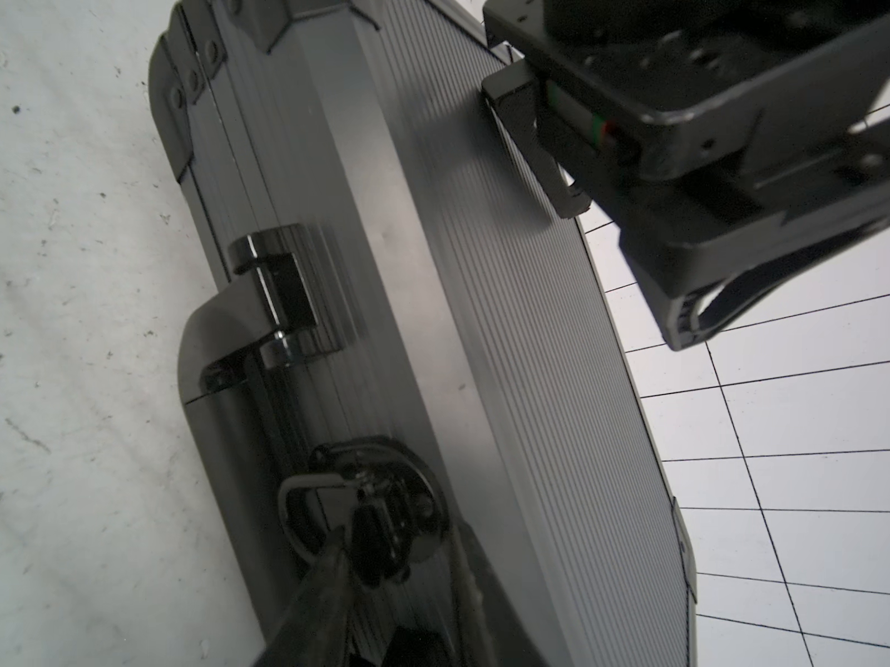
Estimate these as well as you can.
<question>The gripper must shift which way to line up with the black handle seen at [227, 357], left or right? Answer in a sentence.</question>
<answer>Pretty sure it's left.</answer>
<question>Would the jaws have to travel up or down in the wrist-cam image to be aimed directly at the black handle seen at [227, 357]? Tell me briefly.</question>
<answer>Up in the wrist-cam view.</answer>
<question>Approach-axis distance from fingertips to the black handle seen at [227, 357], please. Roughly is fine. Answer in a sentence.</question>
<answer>I'd say 3cm.</answer>
